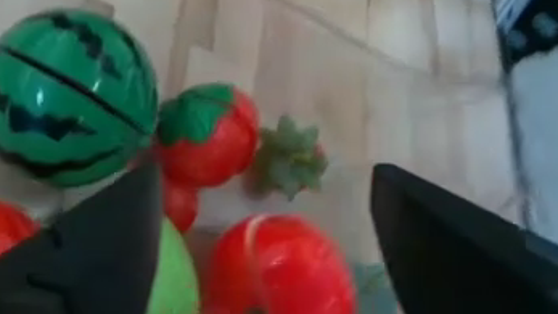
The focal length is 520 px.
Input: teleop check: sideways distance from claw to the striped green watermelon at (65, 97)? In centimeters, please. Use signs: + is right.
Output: -5.8
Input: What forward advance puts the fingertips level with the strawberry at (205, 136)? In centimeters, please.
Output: 9.3
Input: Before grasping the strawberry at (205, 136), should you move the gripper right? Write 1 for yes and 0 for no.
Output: 0
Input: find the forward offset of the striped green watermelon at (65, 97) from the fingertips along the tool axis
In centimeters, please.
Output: 5.2
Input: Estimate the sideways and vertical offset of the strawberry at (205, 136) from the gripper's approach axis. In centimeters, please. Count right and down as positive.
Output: (-1.7, 3.2)
